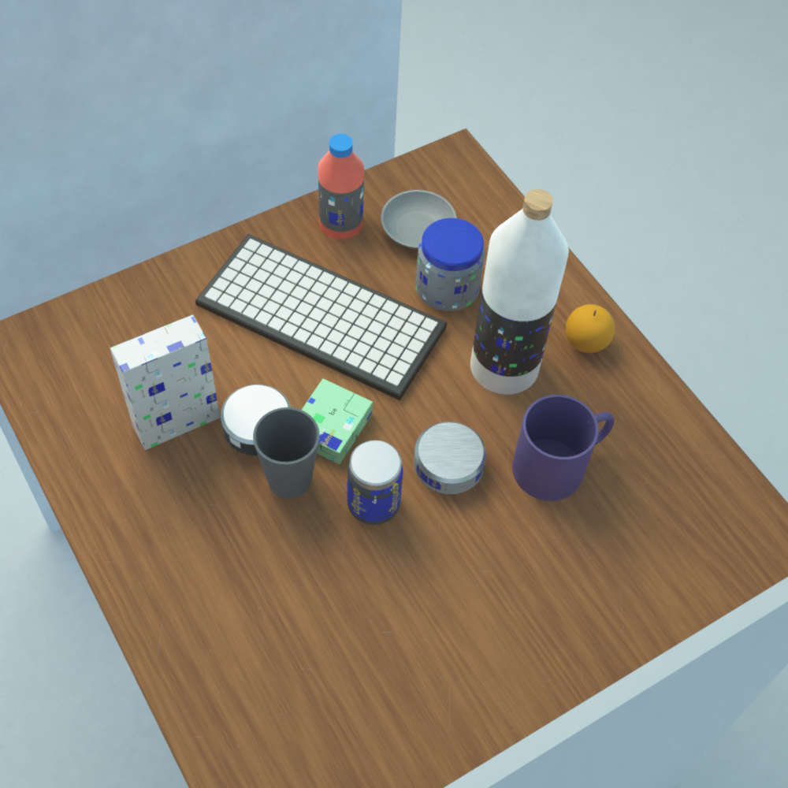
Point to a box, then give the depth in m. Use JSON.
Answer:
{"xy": [167, 381], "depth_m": 1.316}

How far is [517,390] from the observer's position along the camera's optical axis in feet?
4.794

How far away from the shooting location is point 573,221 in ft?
9.381

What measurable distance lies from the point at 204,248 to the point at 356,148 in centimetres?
47.4

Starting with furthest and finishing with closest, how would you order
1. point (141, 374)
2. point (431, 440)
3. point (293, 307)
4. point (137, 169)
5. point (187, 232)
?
point (187, 232), point (137, 169), point (293, 307), point (431, 440), point (141, 374)

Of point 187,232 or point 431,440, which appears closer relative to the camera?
point 431,440

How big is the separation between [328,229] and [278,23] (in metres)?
0.318

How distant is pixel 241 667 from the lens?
4.143 ft

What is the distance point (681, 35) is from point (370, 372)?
2194 mm

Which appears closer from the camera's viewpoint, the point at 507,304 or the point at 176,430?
the point at 507,304

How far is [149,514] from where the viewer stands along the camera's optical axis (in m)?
1.358

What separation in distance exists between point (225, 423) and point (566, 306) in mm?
481

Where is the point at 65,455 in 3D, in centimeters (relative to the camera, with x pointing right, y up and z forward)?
(-39.3, -7.3, 139.6)

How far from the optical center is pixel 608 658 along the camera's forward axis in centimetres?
128.3

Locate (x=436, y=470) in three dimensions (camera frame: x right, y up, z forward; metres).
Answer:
(0.050, -0.089, 1.363)

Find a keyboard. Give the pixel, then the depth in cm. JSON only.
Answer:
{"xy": [323, 315], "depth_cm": 150.0}

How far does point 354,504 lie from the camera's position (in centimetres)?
133.2

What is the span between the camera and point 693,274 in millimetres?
2783

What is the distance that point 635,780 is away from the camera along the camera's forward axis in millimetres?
1678
